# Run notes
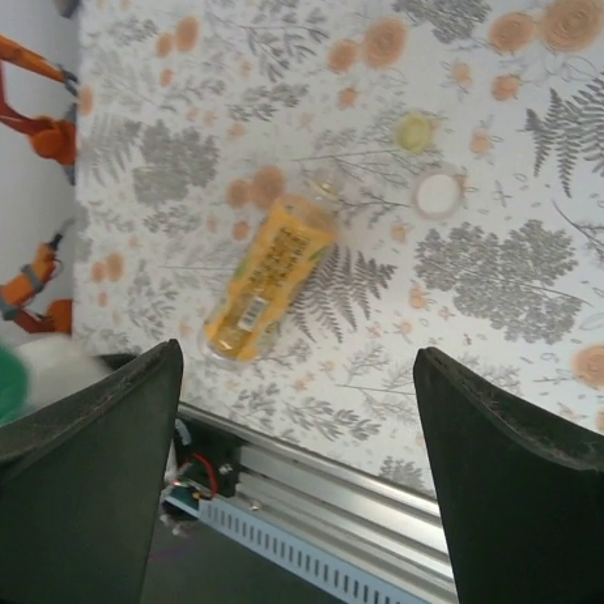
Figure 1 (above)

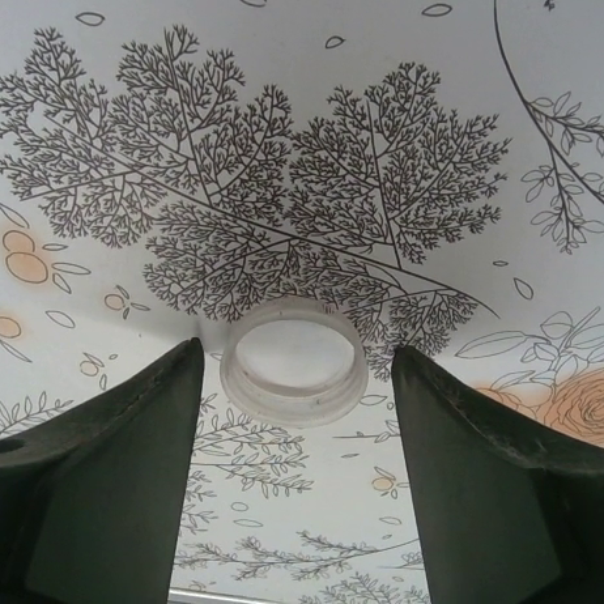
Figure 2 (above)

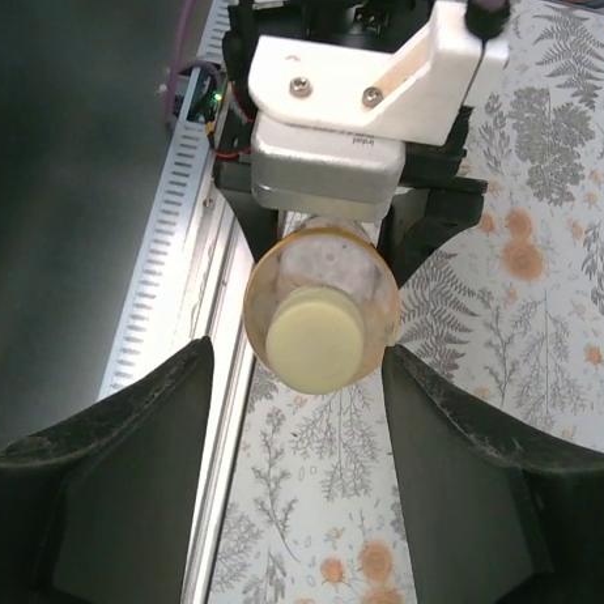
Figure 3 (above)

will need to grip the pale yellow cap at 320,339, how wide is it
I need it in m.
0.029
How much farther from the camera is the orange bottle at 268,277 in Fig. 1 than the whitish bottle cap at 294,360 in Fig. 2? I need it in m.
0.298
